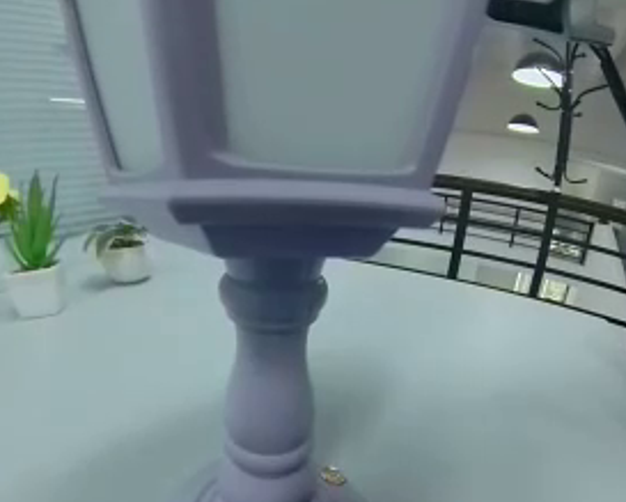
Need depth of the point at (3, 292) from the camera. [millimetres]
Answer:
~343mm.
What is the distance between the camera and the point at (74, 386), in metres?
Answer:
~0.168m.
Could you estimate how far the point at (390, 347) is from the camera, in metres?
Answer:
~0.259m.
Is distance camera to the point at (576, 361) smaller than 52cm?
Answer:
Yes.
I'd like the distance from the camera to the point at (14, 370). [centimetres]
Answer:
~17.7cm.
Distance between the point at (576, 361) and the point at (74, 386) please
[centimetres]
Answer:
~39.5cm.
